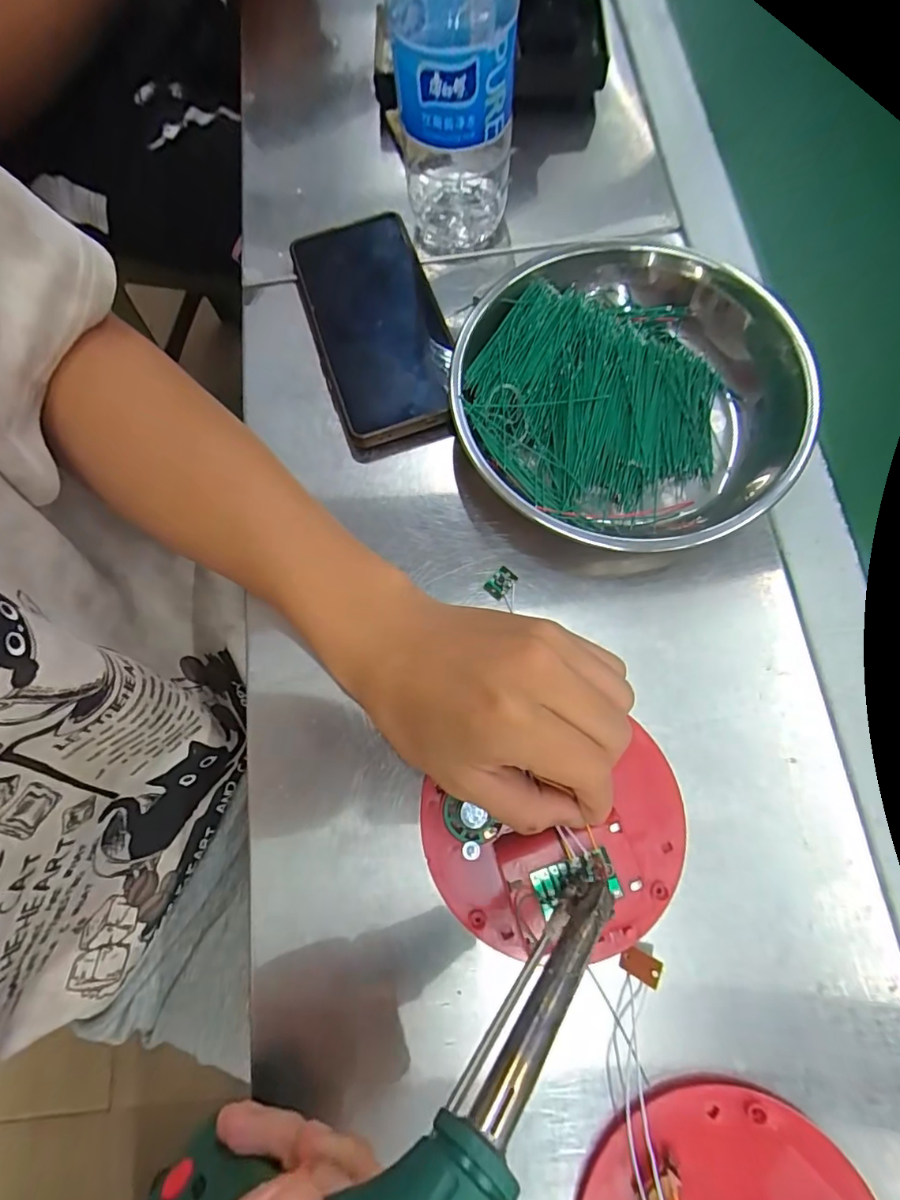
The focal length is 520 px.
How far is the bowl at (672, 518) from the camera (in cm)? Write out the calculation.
Edge pixels: (449, 398), (821, 398)
Physical span ≈ 20.8 cm
Apparent span = 821 − 449 = 372 px
Depth = focal length × physical span / apparent span = 520 × 20.8 / 372 = 29.1 cm
